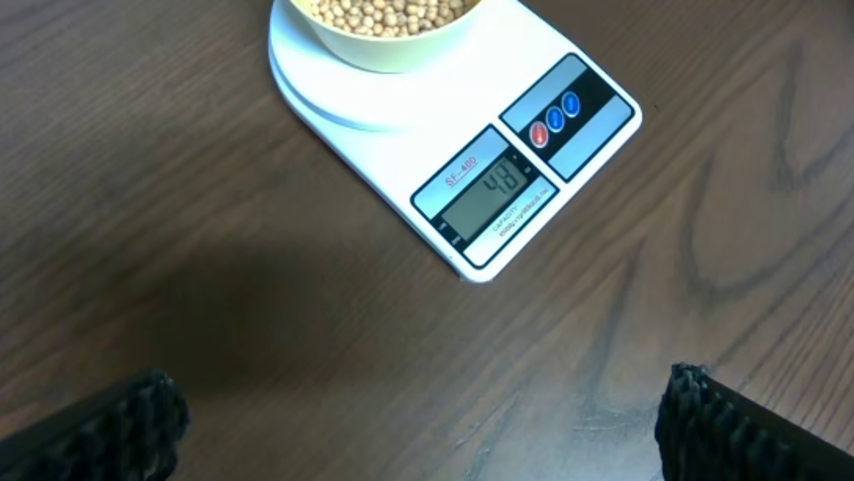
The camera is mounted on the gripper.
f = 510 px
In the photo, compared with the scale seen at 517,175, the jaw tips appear lower.
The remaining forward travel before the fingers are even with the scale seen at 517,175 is 7.8 inches.
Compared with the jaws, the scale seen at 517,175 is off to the right.
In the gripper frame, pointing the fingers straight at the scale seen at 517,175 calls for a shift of 2.0 inches right and 1.2 inches down.
